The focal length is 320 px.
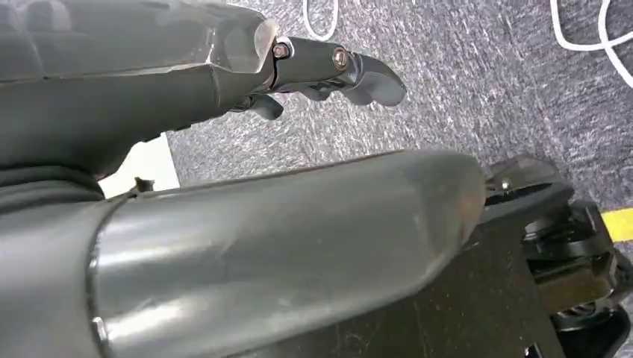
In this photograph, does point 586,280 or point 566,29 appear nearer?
point 586,280

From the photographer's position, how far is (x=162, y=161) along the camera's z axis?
99.9 cm

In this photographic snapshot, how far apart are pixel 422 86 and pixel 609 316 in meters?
0.454

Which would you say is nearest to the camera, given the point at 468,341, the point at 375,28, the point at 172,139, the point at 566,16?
the point at 468,341

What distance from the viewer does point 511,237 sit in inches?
5.31

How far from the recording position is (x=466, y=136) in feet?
1.715

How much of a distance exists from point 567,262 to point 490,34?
1.472ft

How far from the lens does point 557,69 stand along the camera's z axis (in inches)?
17.53

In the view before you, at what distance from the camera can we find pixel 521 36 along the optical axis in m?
0.465

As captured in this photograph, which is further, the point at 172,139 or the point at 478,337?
the point at 172,139

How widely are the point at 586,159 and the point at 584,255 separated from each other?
380 millimetres

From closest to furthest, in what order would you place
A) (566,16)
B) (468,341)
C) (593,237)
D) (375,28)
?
(468,341), (593,237), (566,16), (375,28)

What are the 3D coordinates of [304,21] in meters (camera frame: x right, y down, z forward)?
(-0.038, -0.341, 0.680)

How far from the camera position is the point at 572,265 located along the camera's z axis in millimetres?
149

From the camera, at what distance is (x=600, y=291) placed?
138mm

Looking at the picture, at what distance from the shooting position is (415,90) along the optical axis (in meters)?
0.559

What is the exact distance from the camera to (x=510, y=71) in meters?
0.478

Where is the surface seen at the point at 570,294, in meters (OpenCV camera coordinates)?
(0.109, 0.050, 0.139)

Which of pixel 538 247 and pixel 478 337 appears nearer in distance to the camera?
pixel 478 337

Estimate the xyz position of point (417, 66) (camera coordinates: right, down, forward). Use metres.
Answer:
(0.166, -0.200, 0.555)

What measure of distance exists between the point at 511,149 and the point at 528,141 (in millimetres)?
24

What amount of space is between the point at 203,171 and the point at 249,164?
0.208 meters

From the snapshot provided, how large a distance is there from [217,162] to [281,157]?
0.811 ft
